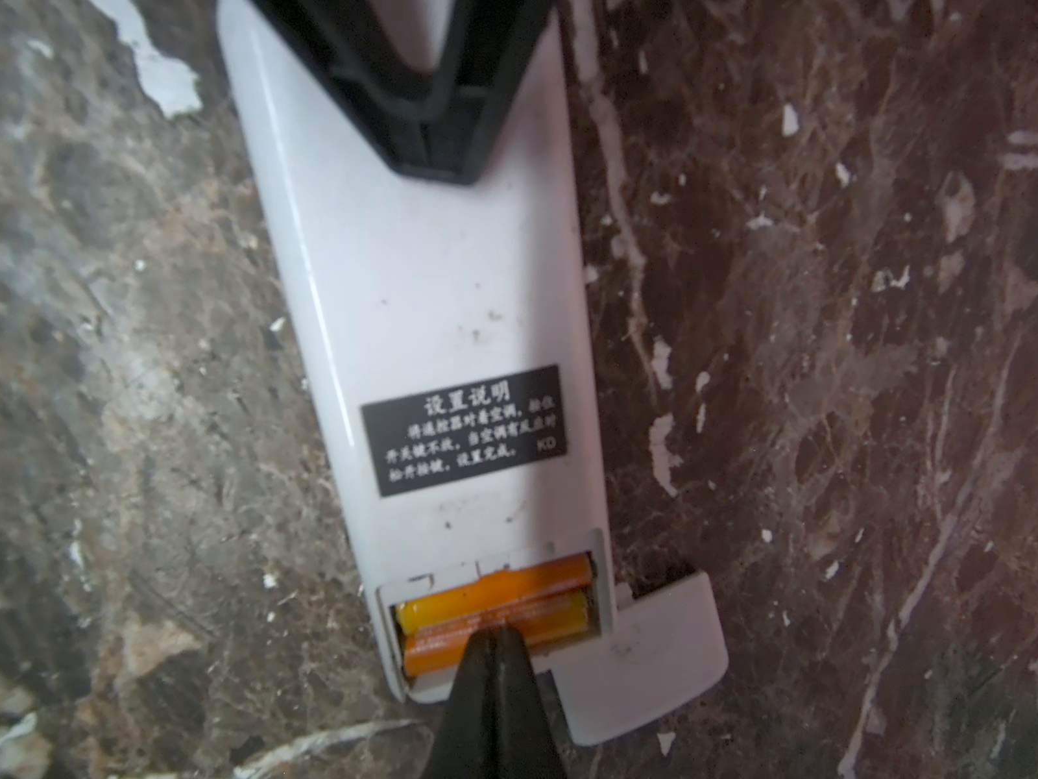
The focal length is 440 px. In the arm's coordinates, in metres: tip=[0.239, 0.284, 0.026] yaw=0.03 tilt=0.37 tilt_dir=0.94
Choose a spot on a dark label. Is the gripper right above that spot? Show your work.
Dark label: pixel (462, 431)
Going straight down, the gripper lands at: (470, 608)
Error right in the picture ≈ -0.005 m
Error up in the picture ≈ 0.047 m
Picture right, in the arm's axes = (cos(yaw), sin(yaw)) = (cos(0.03), sin(0.03)) = (1.000, 0.030)
Picture up, in the arm's axes = (-sin(yaw), cos(yaw)) = (-0.030, 1.000)
Move = error right × picture right + error up × picture up = -0.005 × (1.000, 0.030) + 0.047 × (-0.030, 1.000) = (-0.006, 0.047) m
Target = tip + move = (0.239, 0.284) + (-0.006, 0.047) = (0.233, 0.331) m
Length of the move = √((-0.006)² + 0.047²) = 0.047 m
Lined up (within 0.02 m)? 0.047 ≥ 0.02, so no
